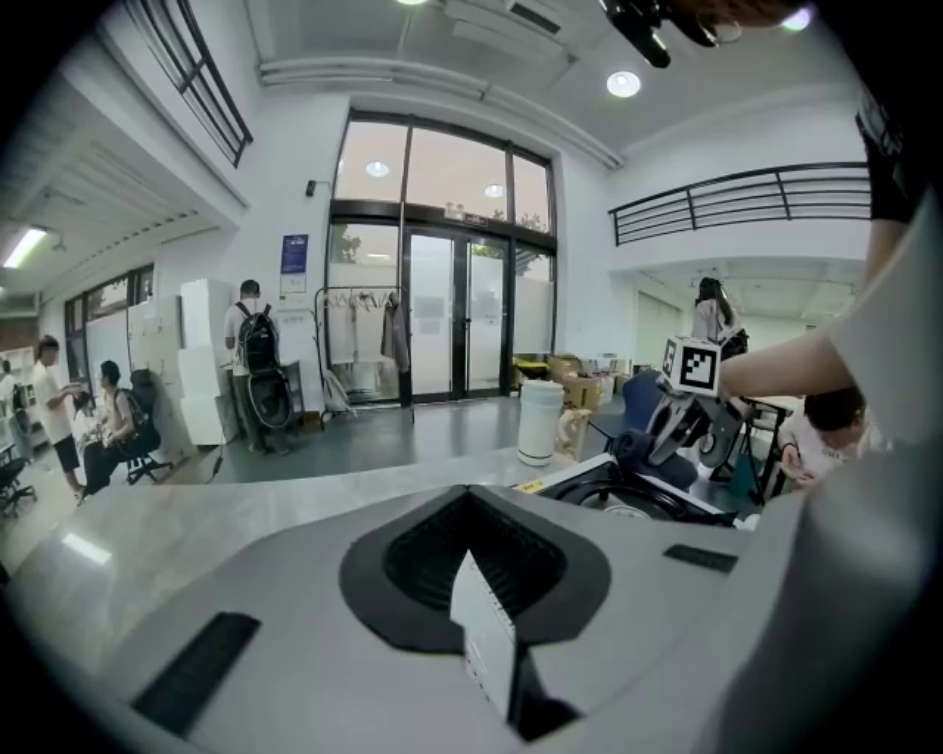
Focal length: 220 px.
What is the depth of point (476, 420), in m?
2.569
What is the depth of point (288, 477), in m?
1.334
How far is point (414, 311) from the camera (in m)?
2.750
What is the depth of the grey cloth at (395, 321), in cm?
234.5
